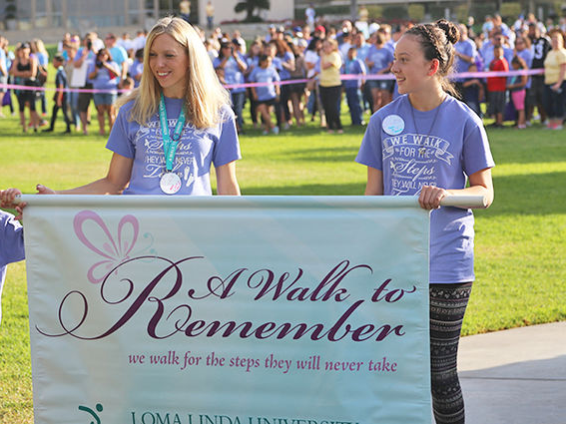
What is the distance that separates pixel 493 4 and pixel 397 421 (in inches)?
2555

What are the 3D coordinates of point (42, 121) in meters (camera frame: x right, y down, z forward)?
(-5.85, -2.21, 23.80)

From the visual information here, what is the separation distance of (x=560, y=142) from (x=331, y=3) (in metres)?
55.5

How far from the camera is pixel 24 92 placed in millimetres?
22343

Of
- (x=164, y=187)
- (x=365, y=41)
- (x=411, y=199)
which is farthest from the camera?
(x=365, y=41)

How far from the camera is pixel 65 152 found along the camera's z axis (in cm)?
1838

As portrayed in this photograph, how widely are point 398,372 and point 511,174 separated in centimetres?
1150

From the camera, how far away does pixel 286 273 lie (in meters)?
3.38

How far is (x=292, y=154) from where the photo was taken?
17.4 metres

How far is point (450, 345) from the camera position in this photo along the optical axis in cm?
388

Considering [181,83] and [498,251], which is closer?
[181,83]

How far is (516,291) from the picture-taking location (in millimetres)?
7760

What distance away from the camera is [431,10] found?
68.8 metres

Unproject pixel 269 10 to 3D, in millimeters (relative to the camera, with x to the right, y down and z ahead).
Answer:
(-1023, -14761, 71506)

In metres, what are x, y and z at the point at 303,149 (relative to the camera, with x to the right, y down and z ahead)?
(0.39, -1.17, 18.17)

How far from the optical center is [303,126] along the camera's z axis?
2290 cm

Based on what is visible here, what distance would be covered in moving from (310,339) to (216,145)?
4.04 feet

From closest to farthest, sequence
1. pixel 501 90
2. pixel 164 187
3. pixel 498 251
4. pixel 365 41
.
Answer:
pixel 164 187 → pixel 498 251 → pixel 501 90 → pixel 365 41

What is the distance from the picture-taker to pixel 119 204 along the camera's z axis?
11.4 ft

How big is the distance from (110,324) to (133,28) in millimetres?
70033

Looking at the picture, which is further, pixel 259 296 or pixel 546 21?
pixel 546 21

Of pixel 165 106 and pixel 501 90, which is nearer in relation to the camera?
pixel 165 106

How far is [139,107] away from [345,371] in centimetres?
159
